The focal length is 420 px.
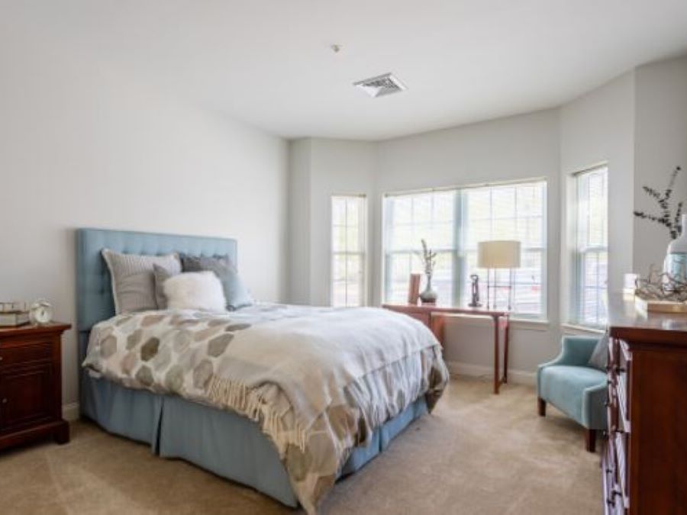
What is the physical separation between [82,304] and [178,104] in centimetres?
198

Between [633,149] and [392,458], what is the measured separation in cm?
295

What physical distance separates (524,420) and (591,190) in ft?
7.16

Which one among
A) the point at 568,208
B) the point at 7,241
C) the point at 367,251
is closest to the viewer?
the point at 7,241

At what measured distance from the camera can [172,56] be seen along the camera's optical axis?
3.07m

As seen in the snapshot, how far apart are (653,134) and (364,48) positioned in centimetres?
228

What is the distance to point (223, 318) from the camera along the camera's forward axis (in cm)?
255

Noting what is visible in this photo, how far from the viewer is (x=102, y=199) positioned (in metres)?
3.22

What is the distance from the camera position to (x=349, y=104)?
4.02 metres

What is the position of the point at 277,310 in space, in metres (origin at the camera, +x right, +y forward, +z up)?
(-0.53, 3.30, -0.42)

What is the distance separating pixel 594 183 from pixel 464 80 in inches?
61.0

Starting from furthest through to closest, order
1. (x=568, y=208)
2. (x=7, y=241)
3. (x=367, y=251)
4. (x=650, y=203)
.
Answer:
(x=367, y=251) → (x=568, y=208) → (x=650, y=203) → (x=7, y=241)

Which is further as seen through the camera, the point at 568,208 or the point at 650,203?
the point at 568,208

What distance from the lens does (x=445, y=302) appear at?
4.81 metres

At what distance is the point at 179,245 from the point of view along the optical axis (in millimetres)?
3719

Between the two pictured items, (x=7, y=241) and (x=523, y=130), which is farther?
(x=523, y=130)

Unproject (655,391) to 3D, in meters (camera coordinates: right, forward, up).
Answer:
(0.76, 1.05, -0.33)

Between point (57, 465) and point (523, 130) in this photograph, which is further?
point (523, 130)

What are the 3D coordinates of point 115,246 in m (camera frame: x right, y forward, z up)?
(-1.81, 3.23, 0.08)

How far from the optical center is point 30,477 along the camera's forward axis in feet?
7.21

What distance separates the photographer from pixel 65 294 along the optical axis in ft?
9.84

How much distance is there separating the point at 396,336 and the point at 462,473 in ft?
2.80

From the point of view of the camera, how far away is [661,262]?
10.6 feet
